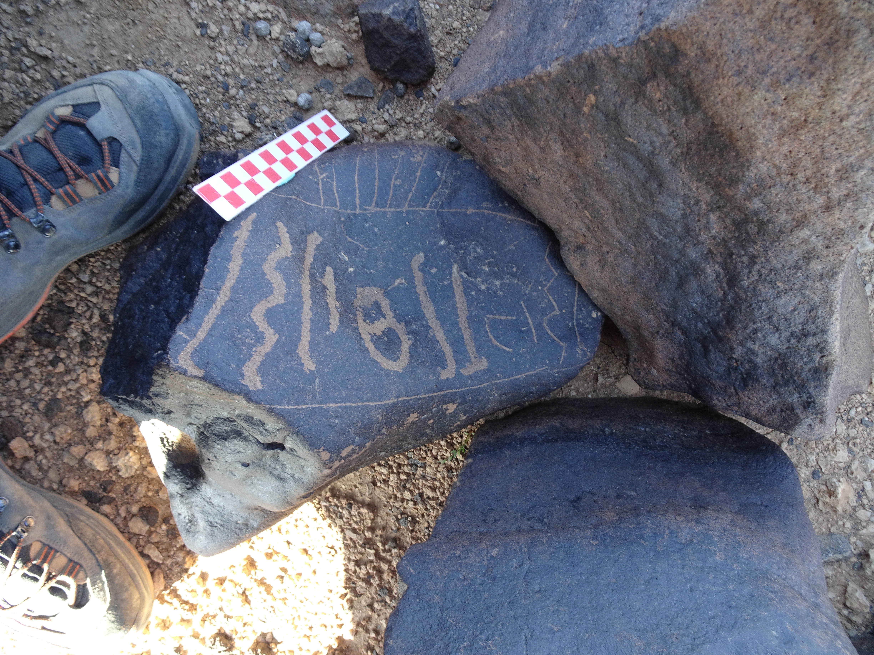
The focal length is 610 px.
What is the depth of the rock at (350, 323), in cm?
43.8
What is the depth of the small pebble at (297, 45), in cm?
48.6
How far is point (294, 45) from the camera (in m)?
0.48
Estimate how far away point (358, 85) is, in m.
0.49
